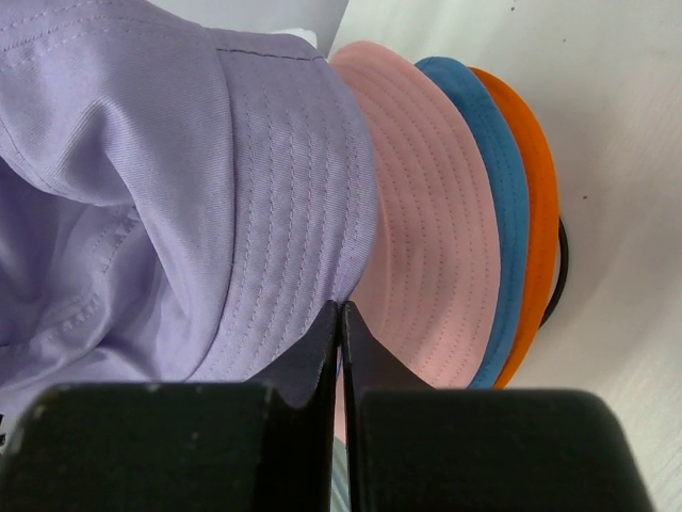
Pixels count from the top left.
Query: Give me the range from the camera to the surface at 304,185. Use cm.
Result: ~16.3 cm
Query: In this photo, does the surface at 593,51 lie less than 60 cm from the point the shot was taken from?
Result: yes
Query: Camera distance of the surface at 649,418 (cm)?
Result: ~23.8 cm
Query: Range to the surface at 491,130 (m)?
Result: ~0.203 m
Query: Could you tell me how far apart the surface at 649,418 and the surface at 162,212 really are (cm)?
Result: ~28.0 cm
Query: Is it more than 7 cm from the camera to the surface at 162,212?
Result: yes
